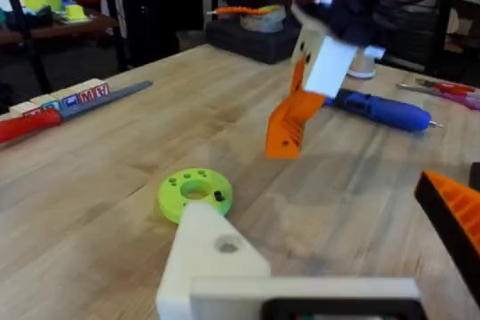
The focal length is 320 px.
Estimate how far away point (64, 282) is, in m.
0.303
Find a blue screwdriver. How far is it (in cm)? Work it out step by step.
Pixel: (383, 110)
Edge pixels: (375, 122), (381, 97)
Apparent size = √((381 − 375)² + (122 − 97)²) = 26 px
Physical size ≈ 4.7 cm
Depth = focal length × physical size / apparent size = 320 × 4.7 / 26 = 57.8 cm
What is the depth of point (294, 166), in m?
0.480
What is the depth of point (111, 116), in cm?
55.3
